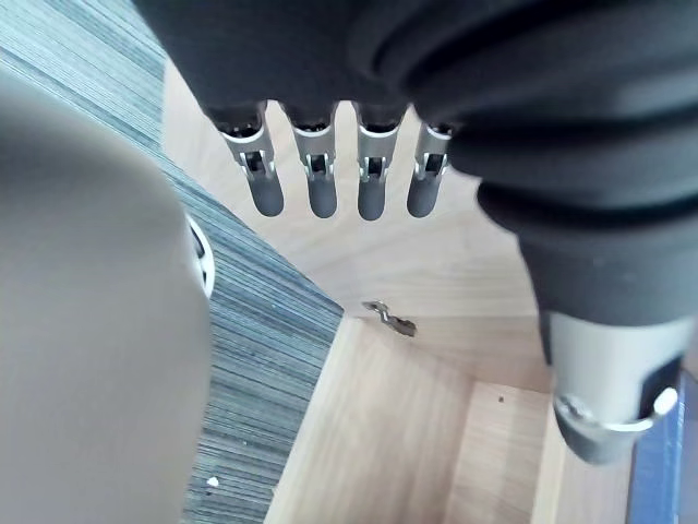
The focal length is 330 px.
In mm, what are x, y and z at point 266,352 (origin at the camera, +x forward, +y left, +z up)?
(609, 169, -146)

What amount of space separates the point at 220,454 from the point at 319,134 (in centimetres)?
59.1

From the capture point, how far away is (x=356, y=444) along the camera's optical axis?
599 mm

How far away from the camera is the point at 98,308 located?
0.15 m

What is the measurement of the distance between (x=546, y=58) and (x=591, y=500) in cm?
34.9

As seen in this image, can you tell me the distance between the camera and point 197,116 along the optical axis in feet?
1.21

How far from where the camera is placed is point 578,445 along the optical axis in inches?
3.10

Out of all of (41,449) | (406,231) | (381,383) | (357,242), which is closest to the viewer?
(41,449)

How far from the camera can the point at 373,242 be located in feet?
1.28

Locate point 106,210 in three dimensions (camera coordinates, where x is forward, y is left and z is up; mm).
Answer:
(160, 122, 30)

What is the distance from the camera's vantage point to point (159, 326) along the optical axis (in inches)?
7.09

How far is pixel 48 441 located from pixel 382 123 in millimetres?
178

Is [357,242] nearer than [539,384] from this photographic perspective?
Yes

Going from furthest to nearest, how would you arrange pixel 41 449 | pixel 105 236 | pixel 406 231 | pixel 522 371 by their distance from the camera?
pixel 522 371 → pixel 406 231 → pixel 105 236 → pixel 41 449

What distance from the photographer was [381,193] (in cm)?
16.3

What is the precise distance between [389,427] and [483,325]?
32.5 centimetres

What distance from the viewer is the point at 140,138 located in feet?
1.81

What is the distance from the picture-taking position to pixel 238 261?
0.60m

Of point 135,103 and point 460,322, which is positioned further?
point 135,103

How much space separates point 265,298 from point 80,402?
0.48m

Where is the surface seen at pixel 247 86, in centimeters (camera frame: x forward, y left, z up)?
(6.7, 2.3, 3.8)

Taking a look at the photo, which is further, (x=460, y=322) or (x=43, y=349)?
(x=460, y=322)

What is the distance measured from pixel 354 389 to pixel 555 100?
2.042 feet
